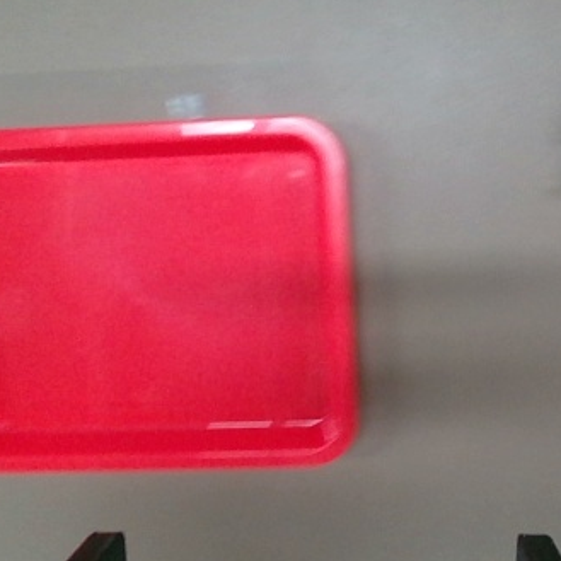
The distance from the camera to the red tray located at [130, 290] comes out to 51.4 centimeters.
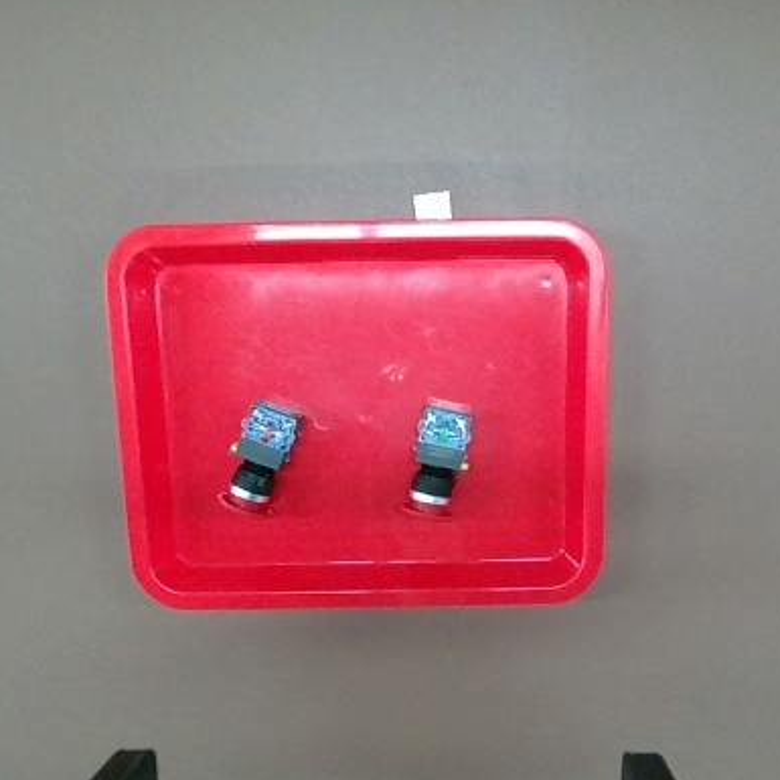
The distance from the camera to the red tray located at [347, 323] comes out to 54.5 centimeters.
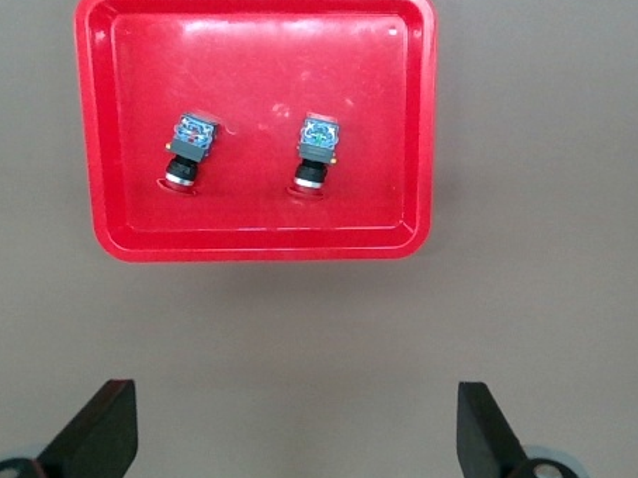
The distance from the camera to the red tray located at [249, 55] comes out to 52.8 centimeters.
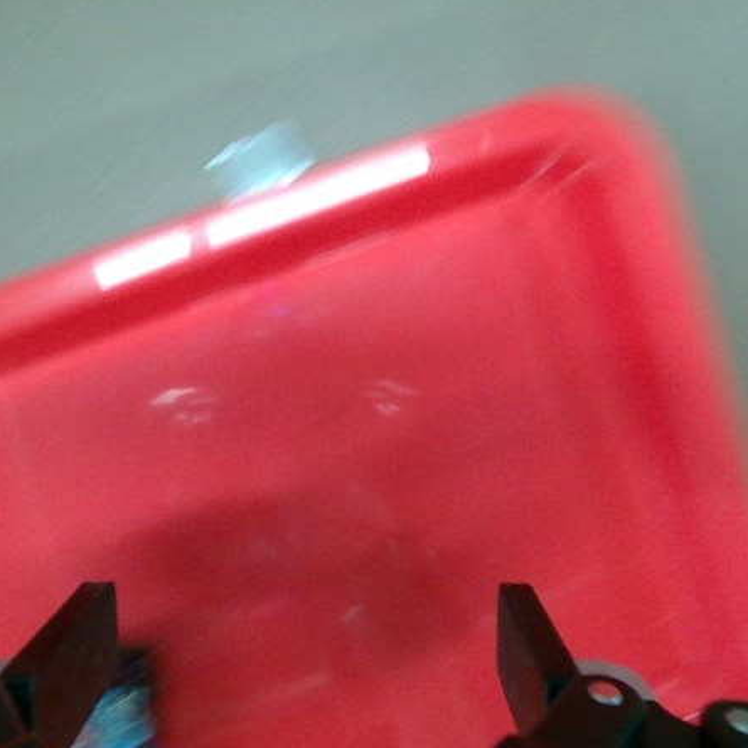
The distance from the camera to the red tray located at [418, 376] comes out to 22.4 centimeters.
